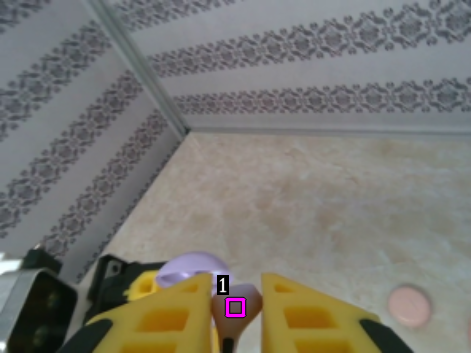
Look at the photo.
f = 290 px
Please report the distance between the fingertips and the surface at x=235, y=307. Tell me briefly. Distance from the fingertips to the surface at x=235, y=307: 0.006 meters.
